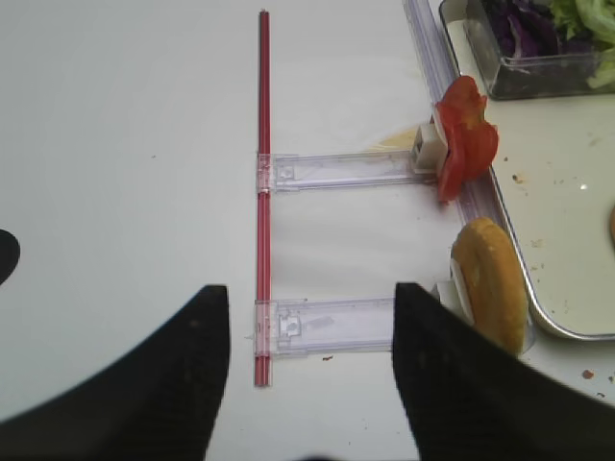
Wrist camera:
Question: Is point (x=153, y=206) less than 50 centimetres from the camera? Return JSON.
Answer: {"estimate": true}

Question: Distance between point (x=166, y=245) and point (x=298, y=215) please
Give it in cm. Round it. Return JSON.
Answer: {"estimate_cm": 11}

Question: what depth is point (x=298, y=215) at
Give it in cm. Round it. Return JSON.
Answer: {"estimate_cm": 38}

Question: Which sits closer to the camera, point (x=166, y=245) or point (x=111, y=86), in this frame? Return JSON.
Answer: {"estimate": "point (x=166, y=245)"}

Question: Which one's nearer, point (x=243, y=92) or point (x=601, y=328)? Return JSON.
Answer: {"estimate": "point (x=601, y=328)"}

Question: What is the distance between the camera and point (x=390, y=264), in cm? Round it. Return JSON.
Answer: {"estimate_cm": 36}

